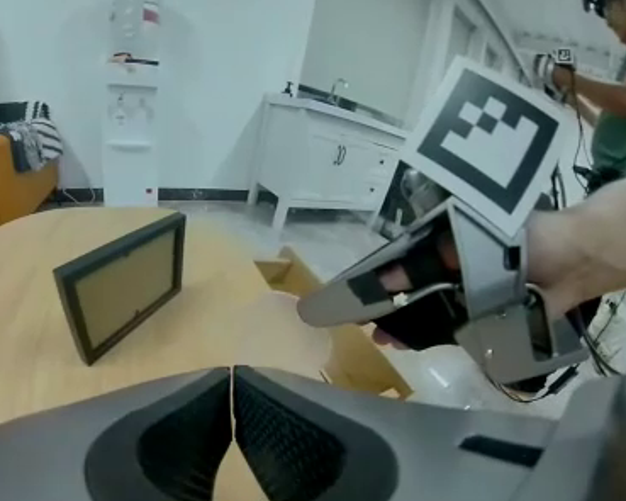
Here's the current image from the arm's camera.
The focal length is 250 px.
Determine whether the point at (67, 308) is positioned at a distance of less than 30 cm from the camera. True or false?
true
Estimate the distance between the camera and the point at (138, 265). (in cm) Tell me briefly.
Somewhere near 20.6 cm.
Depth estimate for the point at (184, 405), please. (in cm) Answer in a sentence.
It's about 6.7 cm away.
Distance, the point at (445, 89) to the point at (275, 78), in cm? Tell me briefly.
About 184.3 cm apart.
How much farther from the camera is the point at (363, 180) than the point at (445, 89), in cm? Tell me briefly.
About 176.2 cm further away.
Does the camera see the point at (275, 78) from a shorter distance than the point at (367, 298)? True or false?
false
